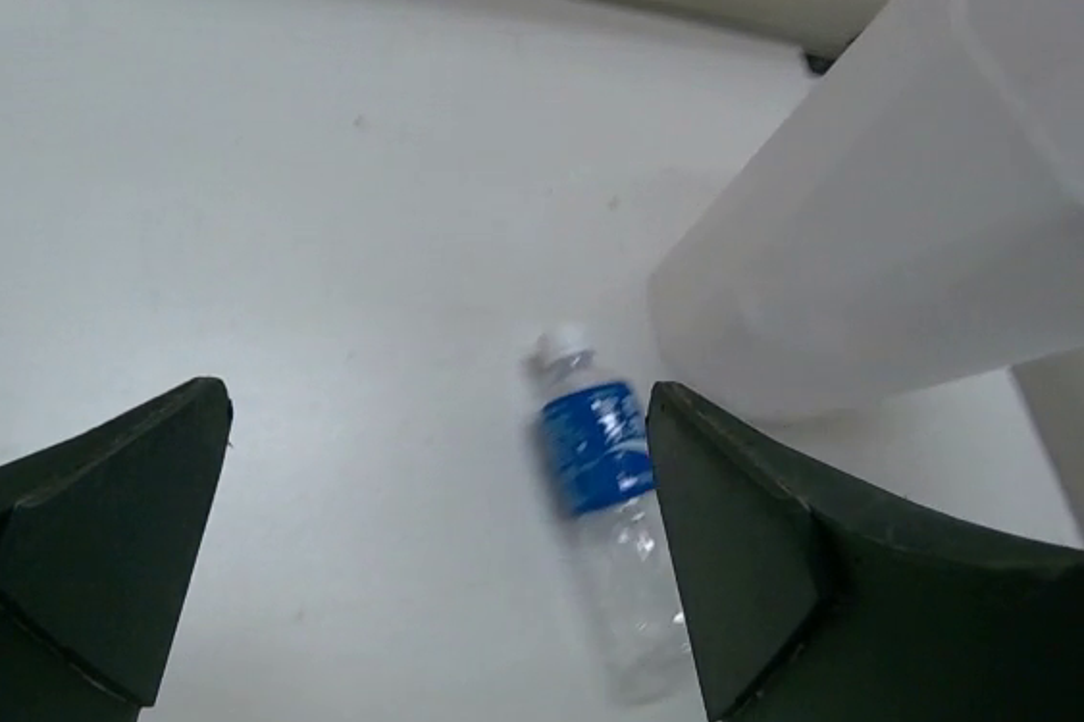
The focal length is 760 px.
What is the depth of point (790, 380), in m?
0.471
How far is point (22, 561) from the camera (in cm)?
8.4
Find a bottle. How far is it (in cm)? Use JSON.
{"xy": [593, 420], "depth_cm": 43.8}
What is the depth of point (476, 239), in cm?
53.1
